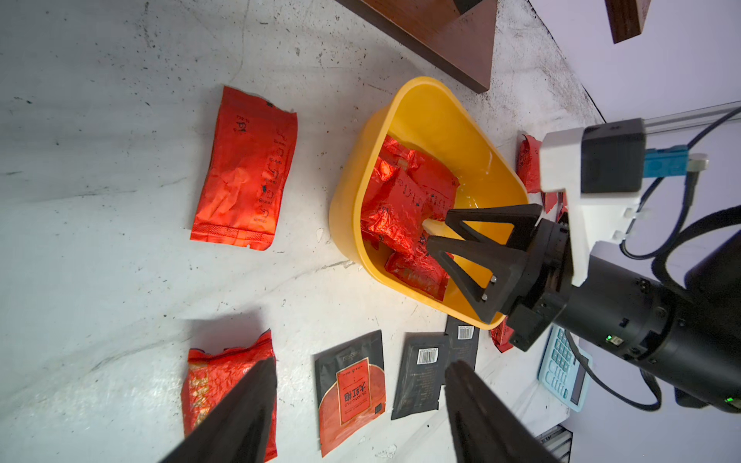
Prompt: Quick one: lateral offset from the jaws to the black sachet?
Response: left: 1.2 cm

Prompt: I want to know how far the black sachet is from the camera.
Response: 25.6 cm

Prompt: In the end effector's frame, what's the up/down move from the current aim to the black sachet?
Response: down: 16.1 cm

